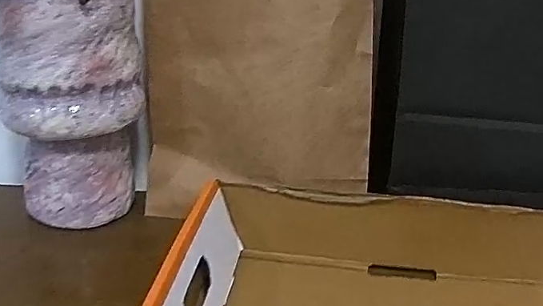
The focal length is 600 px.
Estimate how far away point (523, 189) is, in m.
0.476
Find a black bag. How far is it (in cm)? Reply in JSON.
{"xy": [525, 2], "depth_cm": 41.7}
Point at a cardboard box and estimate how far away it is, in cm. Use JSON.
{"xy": [277, 291], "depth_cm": 46.0}
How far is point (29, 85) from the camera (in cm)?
48.0
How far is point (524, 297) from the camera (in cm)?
43.9
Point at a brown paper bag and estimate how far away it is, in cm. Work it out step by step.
Pixel: (259, 24)
Opposite edges: (145, 27), (372, 27)
Span in the image = 372 - 145 = 227 px
Physical span ≈ 20.6 cm
Depth = focal length * physical span / span in the image = 600 * 20.6 / 227 = 54.4 cm
